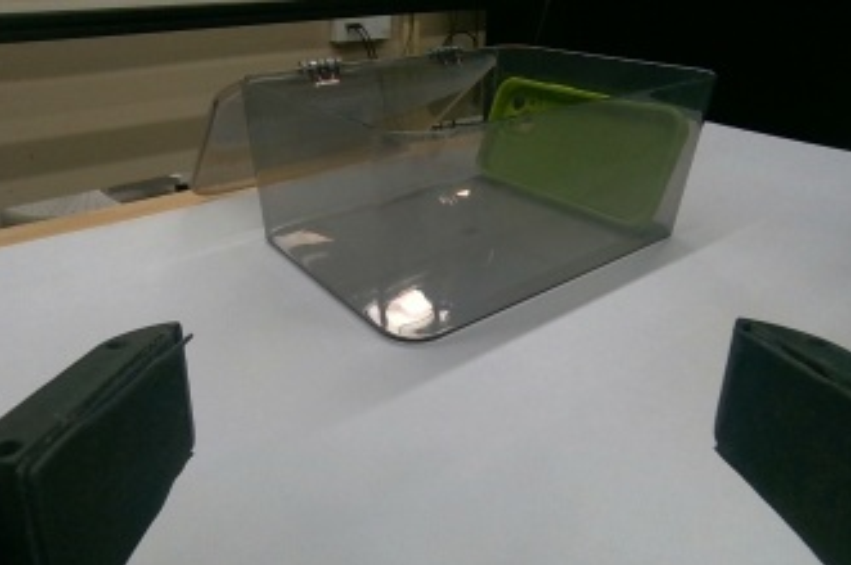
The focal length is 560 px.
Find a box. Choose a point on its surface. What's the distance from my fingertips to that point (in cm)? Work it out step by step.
Where the fingertips would meet: pixel (441, 345), depth ≈ 11.4 cm
Box: pixel (471, 173), depth ≈ 22.9 cm
Ahead = object depth − fingertip depth = 22.9 − 11.4 = 11.5 cm
Right of the fingertips ≈ 2.2 cm
Down from the fingertips ≈ -6.3 cm
Straight-line distance = √(ahead² + right² + down²) = √(11.5² + 2.2² + (-6.3)²) = 13.3 cm
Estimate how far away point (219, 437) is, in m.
0.21
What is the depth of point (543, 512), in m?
0.18
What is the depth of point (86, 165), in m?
1.27
